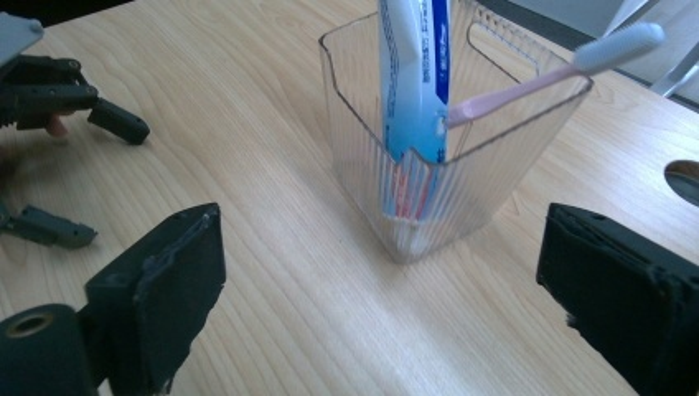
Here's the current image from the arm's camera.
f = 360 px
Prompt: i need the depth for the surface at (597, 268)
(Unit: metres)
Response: 0.074 m

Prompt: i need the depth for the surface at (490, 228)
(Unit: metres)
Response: 0.250 m

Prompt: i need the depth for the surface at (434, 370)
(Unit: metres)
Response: 0.196 m

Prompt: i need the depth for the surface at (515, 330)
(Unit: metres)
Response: 0.209 m

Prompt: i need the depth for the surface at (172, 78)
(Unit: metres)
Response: 0.348 m

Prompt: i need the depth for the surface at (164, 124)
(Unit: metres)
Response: 0.310 m

